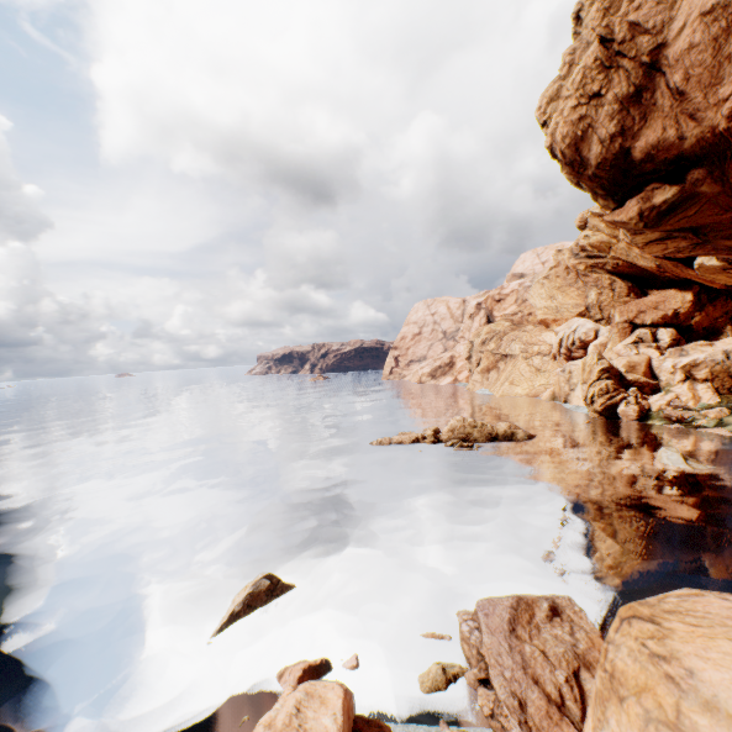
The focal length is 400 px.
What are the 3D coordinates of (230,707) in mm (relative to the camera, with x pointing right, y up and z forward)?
(-4106, -10321, 11910)

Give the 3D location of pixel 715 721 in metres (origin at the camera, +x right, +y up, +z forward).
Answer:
(2.51, -2.56, 2.89)

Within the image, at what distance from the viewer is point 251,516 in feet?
85.3

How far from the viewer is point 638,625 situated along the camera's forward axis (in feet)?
12.4

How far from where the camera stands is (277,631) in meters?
15.1

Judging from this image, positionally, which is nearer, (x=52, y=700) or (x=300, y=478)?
(x=52, y=700)

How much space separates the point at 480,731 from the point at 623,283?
6974 centimetres

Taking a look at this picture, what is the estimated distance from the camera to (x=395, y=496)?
92.1ft

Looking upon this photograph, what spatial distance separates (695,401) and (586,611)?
43.2 meters

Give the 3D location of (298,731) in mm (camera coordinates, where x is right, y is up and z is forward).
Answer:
(-821, -4402, 4766)

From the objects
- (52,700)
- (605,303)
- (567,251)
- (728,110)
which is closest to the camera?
(52,700)

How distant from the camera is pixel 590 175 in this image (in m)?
27.8

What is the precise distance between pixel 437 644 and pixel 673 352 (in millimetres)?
55084

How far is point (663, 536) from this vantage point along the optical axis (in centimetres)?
2066

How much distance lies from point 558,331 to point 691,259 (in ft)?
86.1

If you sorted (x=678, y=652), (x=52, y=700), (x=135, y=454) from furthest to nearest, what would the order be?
(x=135, y=454) → (x=52, y=700) → (x=678, y=652)

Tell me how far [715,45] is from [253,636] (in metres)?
33.8

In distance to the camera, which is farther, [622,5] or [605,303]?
[605,303]

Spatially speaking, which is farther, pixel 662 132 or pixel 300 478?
pixel 300 478

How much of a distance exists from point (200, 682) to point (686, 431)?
48388mm

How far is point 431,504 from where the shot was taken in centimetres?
2642

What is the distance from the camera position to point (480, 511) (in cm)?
2484

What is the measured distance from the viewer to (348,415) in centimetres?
6444
